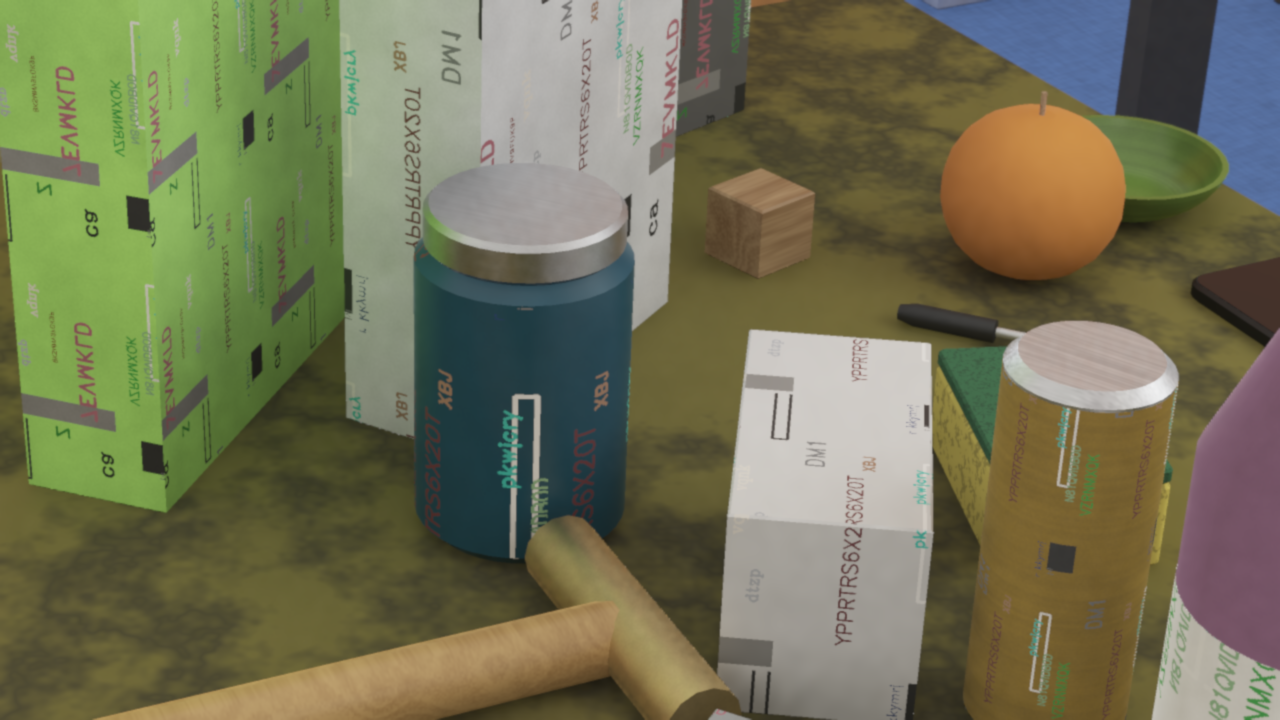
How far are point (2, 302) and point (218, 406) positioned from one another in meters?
0.160

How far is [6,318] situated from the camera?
1073mm

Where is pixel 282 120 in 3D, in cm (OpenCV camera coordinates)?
(-13.4, -9.0, 98.5)

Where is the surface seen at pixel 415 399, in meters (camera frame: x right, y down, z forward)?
(-0.079, 0.014, 0.923)

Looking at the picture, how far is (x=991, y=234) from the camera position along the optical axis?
3.631 feet

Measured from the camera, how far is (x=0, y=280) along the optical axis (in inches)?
43.42

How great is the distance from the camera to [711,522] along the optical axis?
3.138 feet

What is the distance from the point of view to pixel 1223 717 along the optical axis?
0.641 metres

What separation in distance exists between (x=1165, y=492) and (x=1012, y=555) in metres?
0.136

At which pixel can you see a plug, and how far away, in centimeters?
[954, 323], 108.6 centimeters

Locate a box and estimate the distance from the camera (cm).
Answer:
(829, 528), 81.8 cm

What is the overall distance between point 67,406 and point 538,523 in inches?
6.92

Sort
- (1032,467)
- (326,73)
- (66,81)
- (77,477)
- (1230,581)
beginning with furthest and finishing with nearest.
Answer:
(326,73) > (77,477) > (66,81) > (1032,467) > (1230,581)

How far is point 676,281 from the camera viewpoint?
112.6cm

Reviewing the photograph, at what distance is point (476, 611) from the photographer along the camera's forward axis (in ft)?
2.953

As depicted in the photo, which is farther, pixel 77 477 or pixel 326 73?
pixel 326 73

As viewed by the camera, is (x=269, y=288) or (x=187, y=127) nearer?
(x=187, y=127)

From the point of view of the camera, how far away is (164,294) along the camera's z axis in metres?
0.912

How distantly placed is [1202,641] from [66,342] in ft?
1.474
